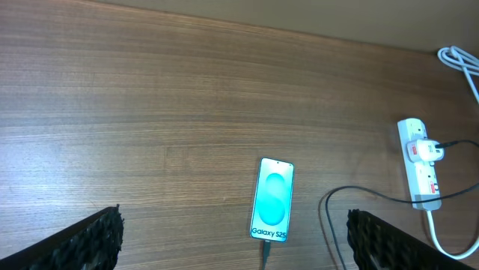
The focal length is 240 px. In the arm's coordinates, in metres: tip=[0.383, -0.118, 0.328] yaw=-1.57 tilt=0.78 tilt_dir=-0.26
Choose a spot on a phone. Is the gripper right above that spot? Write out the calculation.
Phone: pixel (273, 195)
Spot straight below the gripper: (189, 211)
Gap right in the image ≈ 0.151 m
Gap up in the image ≈ 0.030 m
Image right, in the arm's axes = (cos(yaw), sin(yaw)) = (cos(-1.57), sin(-1.57)) = (0.001, -1.000)
Image up, in the arm's axes = (-sin(yaw), cos(yaw)) = (1.000, 0.001)
Move = gap right · image right + gap up · image up = 0.151 · (0.001, -1.000) + 0.030 · (1.000, 0.001) = (0.030, -0.151) m
Goal = tip + move = (0.383, -0.118) + (0.030, -0.151) = (0.413, -0.269) m
Distance to move = √(0.030² + (-0.151)²) = 0.154 m
Lined up (within 0.02 m)? 0.154 ≥ 0.02, so no
